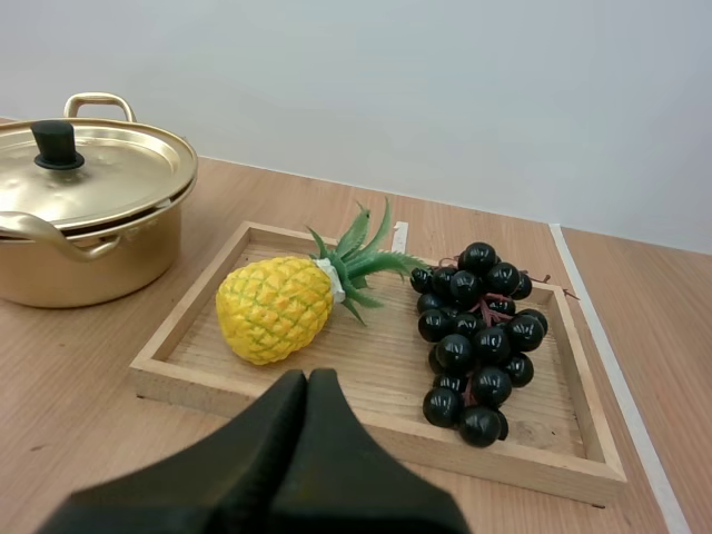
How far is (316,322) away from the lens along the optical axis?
9.76 inches

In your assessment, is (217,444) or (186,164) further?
(186,164)

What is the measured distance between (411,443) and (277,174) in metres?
0.349

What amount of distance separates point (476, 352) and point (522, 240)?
232 millimetres

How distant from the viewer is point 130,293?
301mm

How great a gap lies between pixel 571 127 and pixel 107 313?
428 mm

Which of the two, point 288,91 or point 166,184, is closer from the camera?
point 166,184

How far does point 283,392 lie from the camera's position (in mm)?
96

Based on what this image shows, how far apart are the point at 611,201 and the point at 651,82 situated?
0.118 metres

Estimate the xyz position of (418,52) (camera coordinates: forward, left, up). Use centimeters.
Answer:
(39.4, -5.3, 20.1)

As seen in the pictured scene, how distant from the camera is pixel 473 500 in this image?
8.61 inches

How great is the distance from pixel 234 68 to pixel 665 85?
403 millimetres

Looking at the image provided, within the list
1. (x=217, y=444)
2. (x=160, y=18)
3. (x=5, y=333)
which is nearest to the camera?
(x=217, y=444)

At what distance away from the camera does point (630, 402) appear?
0.284 m

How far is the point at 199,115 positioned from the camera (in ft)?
1.527

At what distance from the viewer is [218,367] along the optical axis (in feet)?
0.833

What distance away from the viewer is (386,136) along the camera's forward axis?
0.446m

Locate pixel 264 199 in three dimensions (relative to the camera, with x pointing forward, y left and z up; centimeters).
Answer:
(43.6, 9.8, 7.3)

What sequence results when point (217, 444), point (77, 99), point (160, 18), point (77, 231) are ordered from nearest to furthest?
1. point (217, 444)
2. point (77, 231)
3. point (77, 99)
4. point (160, 18)

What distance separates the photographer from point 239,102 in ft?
1.476

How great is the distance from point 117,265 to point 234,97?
0.250 m

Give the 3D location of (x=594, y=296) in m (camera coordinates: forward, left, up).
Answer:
(0.375, -0.204, -0.022)

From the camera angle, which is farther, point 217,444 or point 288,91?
point 288,91
